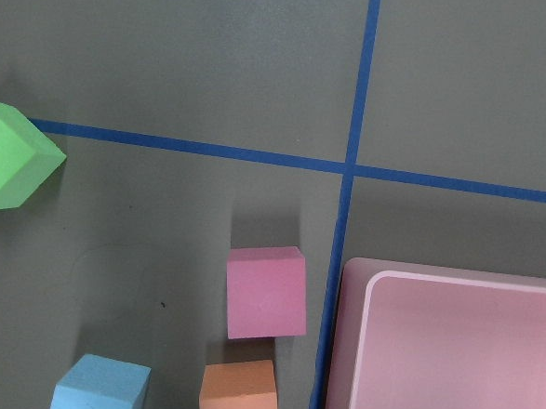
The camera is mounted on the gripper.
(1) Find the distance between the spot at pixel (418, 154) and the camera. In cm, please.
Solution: I'd say 38.7 centimetres.
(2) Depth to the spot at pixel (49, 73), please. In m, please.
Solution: Around 0.363 metres.
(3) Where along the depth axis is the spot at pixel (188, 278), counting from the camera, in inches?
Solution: The camera is 15.0 inches from the spot at pixel (188, 278).
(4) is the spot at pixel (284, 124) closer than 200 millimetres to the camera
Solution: No.
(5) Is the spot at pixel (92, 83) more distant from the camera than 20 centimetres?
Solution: Yes.
